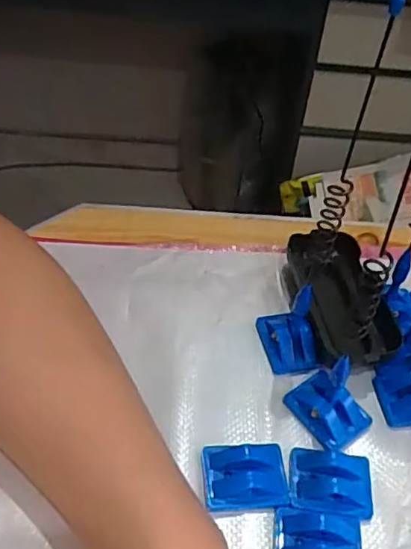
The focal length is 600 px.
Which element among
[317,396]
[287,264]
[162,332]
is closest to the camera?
[317,396]

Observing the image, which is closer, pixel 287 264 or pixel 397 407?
pixel 397 407

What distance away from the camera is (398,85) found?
1.068 metres

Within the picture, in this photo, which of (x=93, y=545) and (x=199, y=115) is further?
(x=199, y=115)

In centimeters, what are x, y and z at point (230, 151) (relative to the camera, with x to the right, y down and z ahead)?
(6.6, -33.1, 158.9)

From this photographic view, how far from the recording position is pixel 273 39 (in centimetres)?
118.8

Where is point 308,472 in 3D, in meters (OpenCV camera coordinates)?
(0.056, 0.107, 0.326)

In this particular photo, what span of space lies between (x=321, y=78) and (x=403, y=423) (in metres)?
0.951

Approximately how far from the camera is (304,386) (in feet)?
1.203

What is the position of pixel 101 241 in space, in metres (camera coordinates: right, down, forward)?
(-0.078, -0.025, 0.450)

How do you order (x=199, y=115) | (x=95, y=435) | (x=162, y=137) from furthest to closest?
(x=162, y=137)
(x=199, y=115)
(x=95, y=435)

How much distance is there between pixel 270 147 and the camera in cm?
151.4

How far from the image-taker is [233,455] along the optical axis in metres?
0.328

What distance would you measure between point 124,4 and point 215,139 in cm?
57.1

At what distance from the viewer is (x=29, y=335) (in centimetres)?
29.8

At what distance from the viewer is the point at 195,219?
1.544ft

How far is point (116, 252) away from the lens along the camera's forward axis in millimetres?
444

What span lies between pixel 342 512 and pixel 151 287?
0.191m

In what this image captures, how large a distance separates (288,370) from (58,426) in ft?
0.521

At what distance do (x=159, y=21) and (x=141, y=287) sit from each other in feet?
2.693

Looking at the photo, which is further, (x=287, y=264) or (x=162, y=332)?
(x=287, y=264)

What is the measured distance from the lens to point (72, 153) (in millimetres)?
1870

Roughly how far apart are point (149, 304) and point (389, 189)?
0.897m
